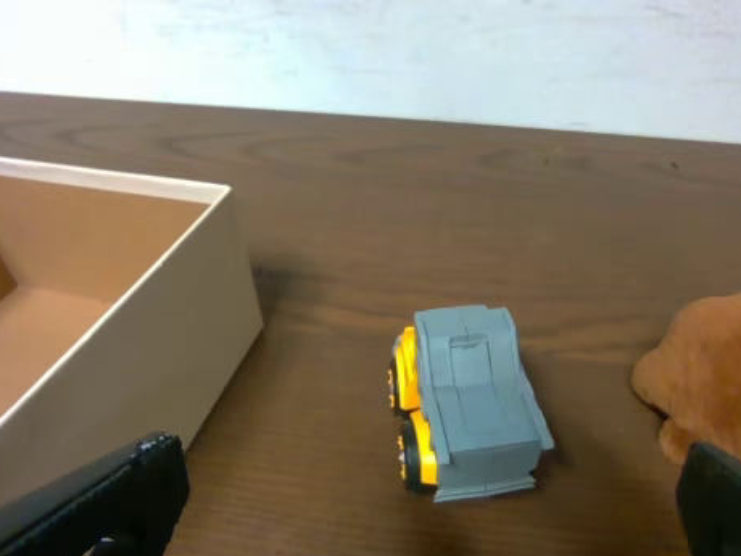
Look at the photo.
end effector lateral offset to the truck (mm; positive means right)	19
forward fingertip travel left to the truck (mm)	93
